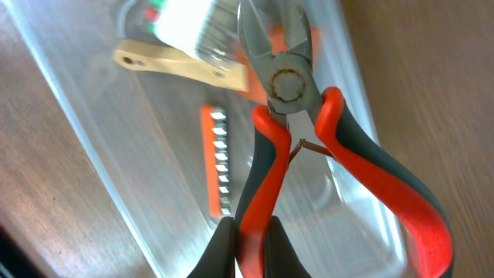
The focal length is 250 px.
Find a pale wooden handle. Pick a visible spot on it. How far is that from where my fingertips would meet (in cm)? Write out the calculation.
Where the fingertips would meet: at (244, 230), depth ≈ 9.5 cm
Pale wooden handle: at (181, 63), depth ≈ 22.0 cm
Forward = object depth − fingertip depth = 22.0 − 9.5 = 12.5 cm
Right of the fingertips ≈ -5.5 cm
Down from the fingertips ≈ -10.0 cm
Total distance = √(forward² + right² + down²) = √(12.5² + (-5.5)² + (-10.0)²) = 16.9 cm
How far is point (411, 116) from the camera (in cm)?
26.6
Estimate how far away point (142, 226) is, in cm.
29.9
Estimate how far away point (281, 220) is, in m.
0.293
